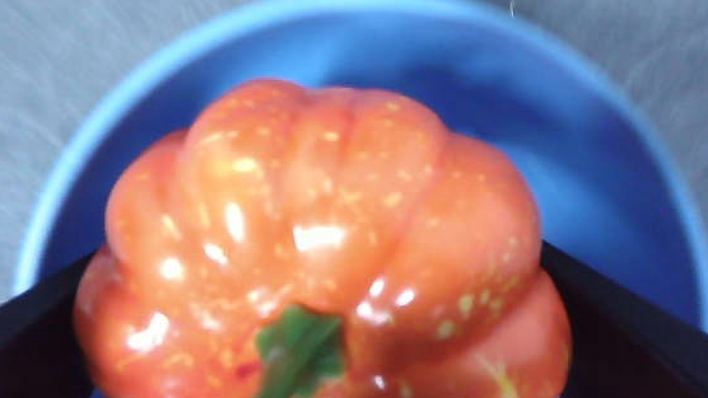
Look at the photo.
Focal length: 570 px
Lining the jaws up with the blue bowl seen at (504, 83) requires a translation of 0.042 metres right and 0.031 metres up.
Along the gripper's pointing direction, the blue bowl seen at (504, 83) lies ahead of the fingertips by 0.027 metres.
